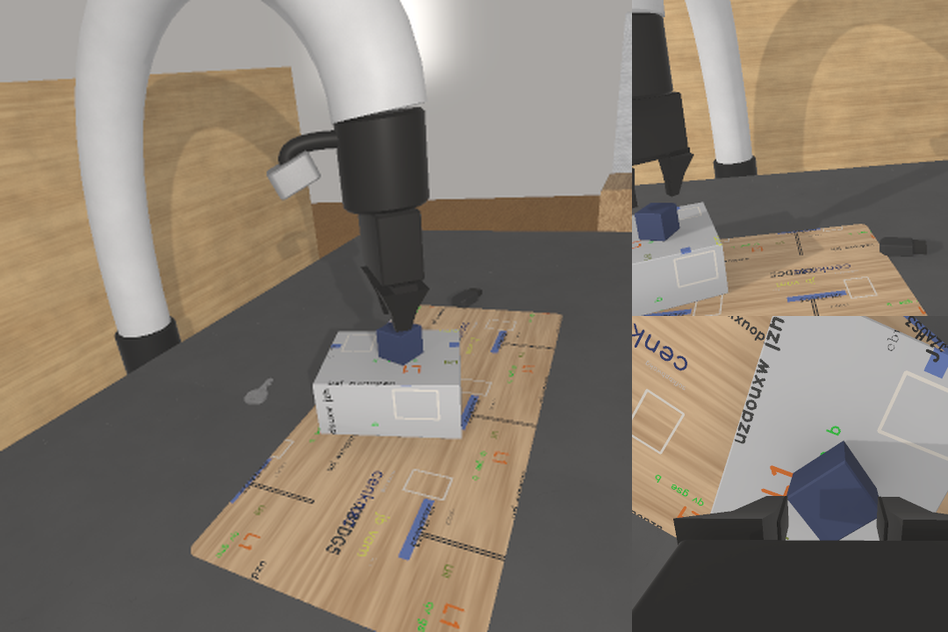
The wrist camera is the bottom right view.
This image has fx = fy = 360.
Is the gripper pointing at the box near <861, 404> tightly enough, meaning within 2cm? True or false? false
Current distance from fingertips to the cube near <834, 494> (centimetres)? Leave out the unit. 0.9
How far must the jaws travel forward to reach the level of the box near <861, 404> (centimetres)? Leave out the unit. 3.8
